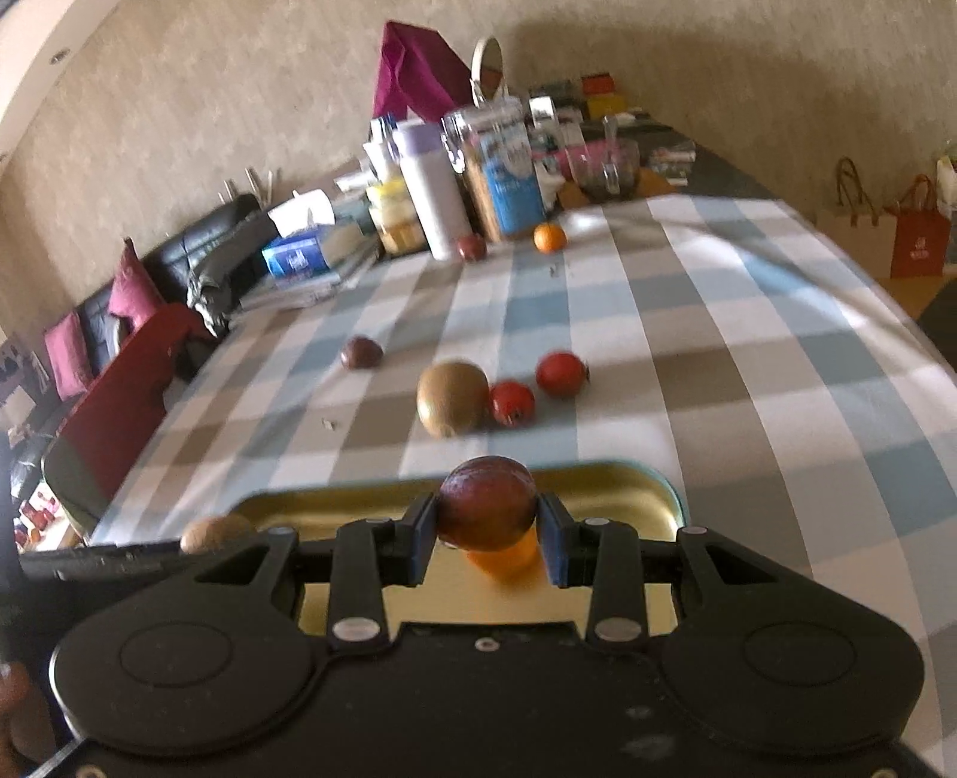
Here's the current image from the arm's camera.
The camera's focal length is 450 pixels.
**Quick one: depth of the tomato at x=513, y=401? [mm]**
Roughly 302mm from the viewpoint.

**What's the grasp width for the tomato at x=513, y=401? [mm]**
Best guess: 30mm.

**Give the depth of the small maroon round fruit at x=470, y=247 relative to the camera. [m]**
0.538m.

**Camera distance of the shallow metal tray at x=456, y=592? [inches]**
It's about 9.0in away.

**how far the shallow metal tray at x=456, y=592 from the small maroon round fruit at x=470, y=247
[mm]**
425mm

